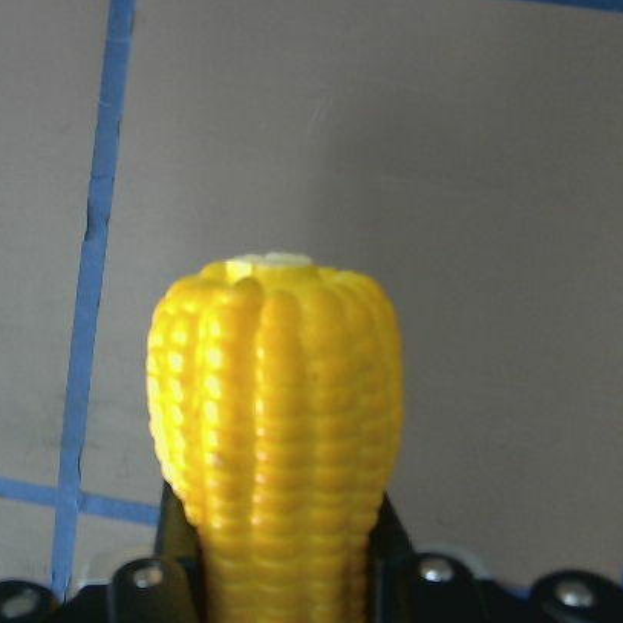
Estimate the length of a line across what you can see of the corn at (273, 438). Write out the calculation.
True span ≈ 4.7 cm
Opposite edges: (153, 438), (398, 438)
Apparent span = 398 - 153 = 245 px
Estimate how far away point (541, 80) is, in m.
0.255
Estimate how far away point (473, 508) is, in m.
0.290
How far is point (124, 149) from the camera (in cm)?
28.3
